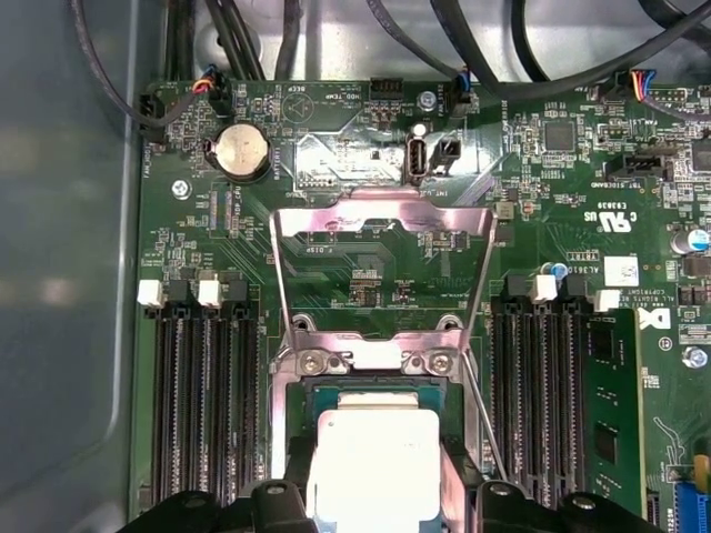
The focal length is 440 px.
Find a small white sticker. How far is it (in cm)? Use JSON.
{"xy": [620, 269], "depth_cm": 16.7}
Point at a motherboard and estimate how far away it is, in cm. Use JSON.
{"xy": [591, 333], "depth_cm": 15.5}
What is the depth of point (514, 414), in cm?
16.0
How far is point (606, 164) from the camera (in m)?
0.170
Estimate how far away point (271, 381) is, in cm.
16.2
